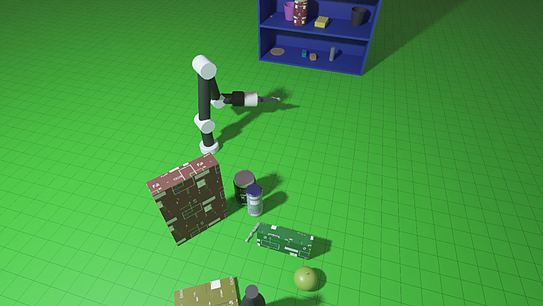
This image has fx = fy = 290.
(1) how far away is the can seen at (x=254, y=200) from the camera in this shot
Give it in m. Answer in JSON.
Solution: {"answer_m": 0.942}
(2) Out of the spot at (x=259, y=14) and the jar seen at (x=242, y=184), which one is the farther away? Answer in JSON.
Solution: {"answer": "spot at (x=259, y=14)"}
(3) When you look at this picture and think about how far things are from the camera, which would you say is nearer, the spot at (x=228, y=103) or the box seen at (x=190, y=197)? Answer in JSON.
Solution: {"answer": "box seen at (x=190, y=197)"}
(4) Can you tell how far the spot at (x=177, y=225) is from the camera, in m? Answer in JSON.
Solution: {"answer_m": 0.876}
